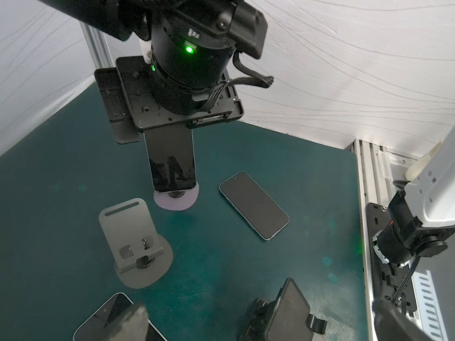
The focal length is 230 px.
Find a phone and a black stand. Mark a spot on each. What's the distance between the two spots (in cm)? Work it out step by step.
Phone: at (251, 201), depth ≈ 46.7 cm
Black stand: at (281, 336), depth ≈ 25.1 cm
Offset across the image ≈ 12.9 cm
Depth offset = 46.7 − 25.1 = 21.6 cm
Straight-line distance = √(offset across the image² + depth offset²) = √(12.9² + 21.6²) = 25.2 cm
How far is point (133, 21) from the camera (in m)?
0.137
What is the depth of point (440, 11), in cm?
42.6
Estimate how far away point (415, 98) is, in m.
0.541
